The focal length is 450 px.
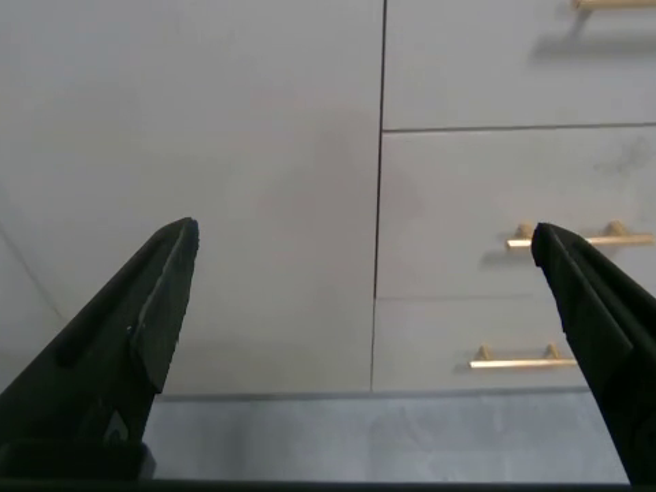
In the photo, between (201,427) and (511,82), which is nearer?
(511,82)

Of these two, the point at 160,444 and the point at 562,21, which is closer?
the point at 562,21

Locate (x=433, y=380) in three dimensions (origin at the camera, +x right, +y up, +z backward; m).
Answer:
(0.160, -0.206, -0.672)

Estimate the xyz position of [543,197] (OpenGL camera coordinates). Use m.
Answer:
(0.200, 0.046, -0.408)

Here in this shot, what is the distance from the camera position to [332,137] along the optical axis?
1.214 ft

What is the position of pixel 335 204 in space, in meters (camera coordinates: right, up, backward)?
(0.006, 0.040, -0.423)

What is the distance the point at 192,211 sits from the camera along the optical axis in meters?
0.44

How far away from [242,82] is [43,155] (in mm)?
200

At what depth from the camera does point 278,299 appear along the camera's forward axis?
1.757 ft

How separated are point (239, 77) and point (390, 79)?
0.375 feet

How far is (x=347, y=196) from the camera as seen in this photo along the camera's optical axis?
41.6 centimetres

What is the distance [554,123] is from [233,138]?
265 mm

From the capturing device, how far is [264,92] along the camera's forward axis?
34.4 centimetres

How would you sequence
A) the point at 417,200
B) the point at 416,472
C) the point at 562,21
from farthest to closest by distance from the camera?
the point at 416,472, the point at 417,200, the point at 562,21

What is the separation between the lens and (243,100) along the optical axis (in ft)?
1.15

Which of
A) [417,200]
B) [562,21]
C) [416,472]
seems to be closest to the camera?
[562,21]

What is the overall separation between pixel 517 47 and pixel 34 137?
396 mm

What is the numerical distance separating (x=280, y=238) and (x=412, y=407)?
16.20 inches

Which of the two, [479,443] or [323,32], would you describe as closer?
[323,32]

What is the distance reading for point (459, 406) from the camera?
0.71 meters

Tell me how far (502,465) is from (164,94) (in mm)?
663

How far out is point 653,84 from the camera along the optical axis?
325 mm

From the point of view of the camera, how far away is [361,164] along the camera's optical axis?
1.278 feet
